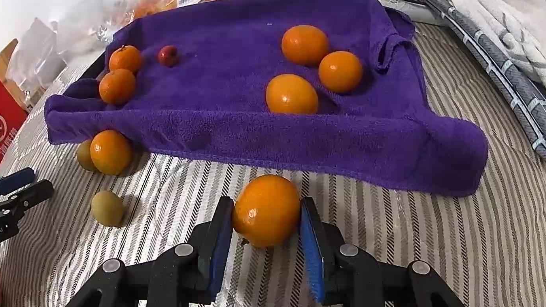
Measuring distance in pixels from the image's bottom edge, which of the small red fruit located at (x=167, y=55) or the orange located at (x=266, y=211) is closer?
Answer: The orange
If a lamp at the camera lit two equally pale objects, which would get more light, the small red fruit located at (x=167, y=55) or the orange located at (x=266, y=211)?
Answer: The orange
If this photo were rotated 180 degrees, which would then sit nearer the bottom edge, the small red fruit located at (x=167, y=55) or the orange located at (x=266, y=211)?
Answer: The small red fruit
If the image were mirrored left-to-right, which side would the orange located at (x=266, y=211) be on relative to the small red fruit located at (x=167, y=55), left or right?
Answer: Left
